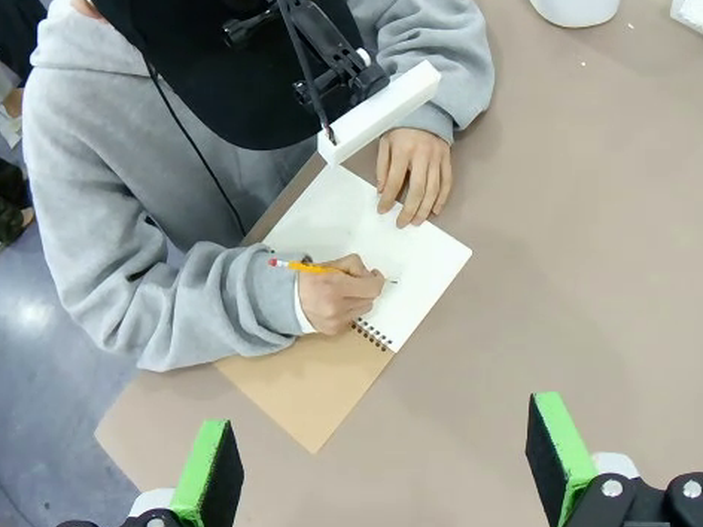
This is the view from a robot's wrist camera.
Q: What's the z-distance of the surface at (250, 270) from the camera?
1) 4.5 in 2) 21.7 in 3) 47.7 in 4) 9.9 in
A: 2
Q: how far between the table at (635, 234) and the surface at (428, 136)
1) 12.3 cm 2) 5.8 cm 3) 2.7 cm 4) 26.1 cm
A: 4
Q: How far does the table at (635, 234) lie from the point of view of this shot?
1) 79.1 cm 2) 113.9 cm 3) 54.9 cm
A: 3
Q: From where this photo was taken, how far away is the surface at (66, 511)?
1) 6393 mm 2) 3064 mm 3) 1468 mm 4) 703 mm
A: 3
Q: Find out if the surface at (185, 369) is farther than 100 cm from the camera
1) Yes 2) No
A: 2
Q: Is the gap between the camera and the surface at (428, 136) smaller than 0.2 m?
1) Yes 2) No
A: 2
